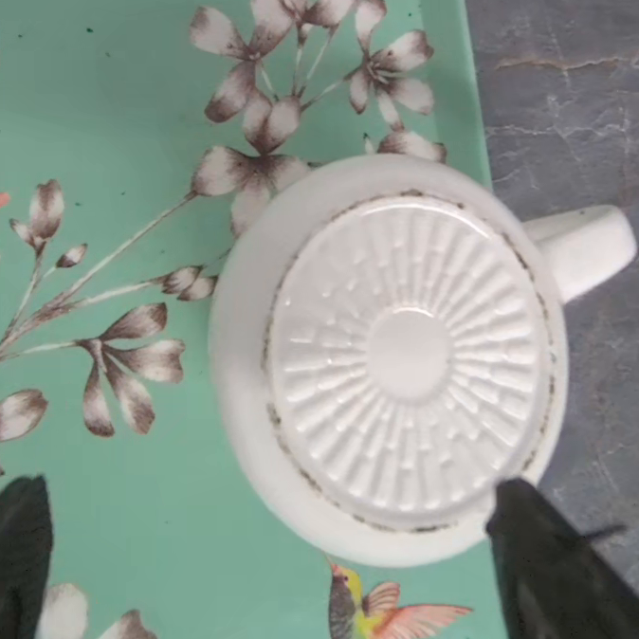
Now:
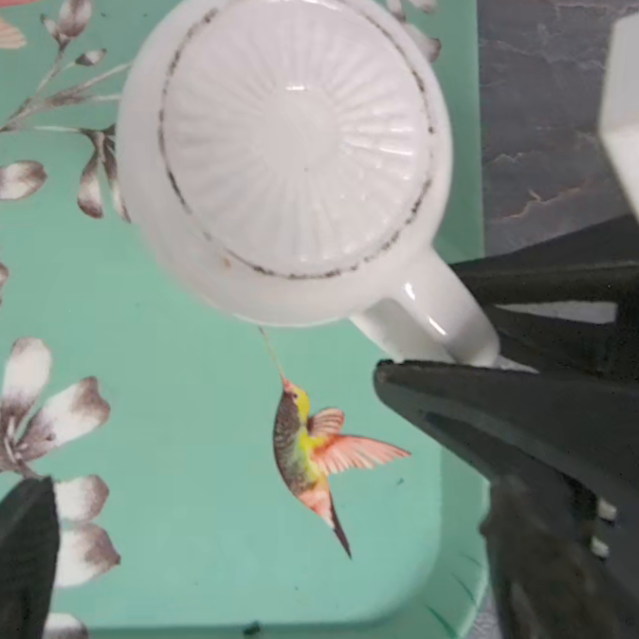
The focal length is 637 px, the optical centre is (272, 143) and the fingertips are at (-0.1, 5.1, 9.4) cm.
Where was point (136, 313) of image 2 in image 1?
[165, 530]
